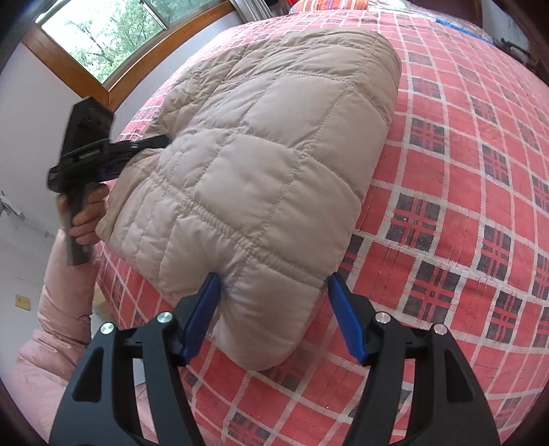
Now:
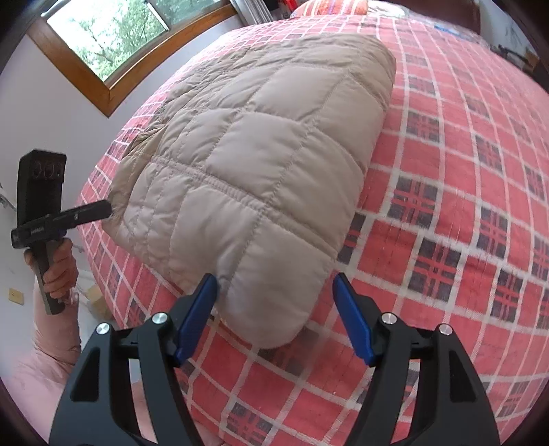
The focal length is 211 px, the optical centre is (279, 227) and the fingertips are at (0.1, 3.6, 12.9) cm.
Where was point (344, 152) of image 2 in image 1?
[340, 182]
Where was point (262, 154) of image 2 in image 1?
[251, 187]
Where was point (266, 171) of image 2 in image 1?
[254, 208]
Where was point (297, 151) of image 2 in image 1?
[288, 185]
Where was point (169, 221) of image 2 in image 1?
[159, 246]
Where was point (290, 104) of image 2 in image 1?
[285, 126]
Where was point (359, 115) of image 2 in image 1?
[360, 137]
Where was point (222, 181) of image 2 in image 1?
[211, 214]
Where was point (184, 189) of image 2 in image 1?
[173, 216]
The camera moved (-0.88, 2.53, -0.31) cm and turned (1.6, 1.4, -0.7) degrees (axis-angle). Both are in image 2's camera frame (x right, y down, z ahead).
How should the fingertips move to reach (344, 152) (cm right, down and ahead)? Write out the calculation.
In image 1: (340, 182)
Lens distortion: too large to triangulate
Depth by eye ≈ 12.2 cm
Right of the camera ≈ 4.1 cm
Down from the camera ≈ -4.7 cm
Offset = (right, down, depth) - fingertips = (4.1, -4.7, 12.2) - (0.1, 3.6, 12.9) = (4.0, -8.3, -0.7) cm
Between the fingers? no
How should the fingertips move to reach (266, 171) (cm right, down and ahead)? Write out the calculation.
In image 1: (254, 208)
Lens distortion: small
Corrected for the turn = (254, 208) rotated by (-1.6, -1.4, 0.7) degrees = (249, 214)
Parallax in y = 214 - 171 = 43 px
Pixels from centre = 214 - 227 = -13 px
Depth = (focal length · move down - pixels from centre · move ahead) / parallax = (211 · 2.53 - (-13) · (-0.31)) / 43 = (533.83 - 4.03) / 43 = 529.8 / 43 = 12.3 cm
Right of the camera = (x - centre x) · depth / focal length = (266 - 279) · 12.3 / 211 = -0.8 cm
Down from the camera = (y - centre y) · depth / focal length = (171 - 227) · 12.3 / 211 = -3.3 cm
Offset = (right, down, depth) - fingertips = (-0.8, -3.3, 12.3) - (0.1, 3.6, 12.9) = (-0.9, -6.9, -0.6) cm
Between the fingers? no
